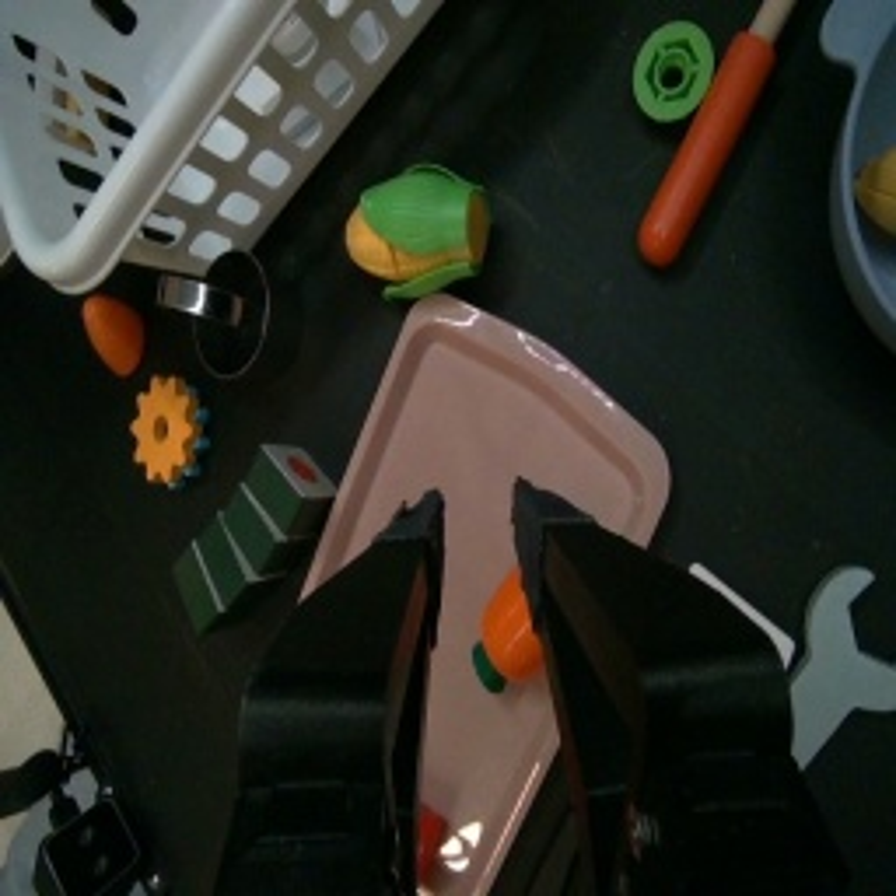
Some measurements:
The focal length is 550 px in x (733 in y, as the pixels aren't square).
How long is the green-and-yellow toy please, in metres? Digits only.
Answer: 0.077
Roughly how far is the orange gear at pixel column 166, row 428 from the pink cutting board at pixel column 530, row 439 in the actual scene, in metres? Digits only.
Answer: 0.267
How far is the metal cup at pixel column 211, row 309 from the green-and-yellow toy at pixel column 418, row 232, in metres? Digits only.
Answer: 0.118
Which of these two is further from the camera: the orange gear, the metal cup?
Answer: orange gear
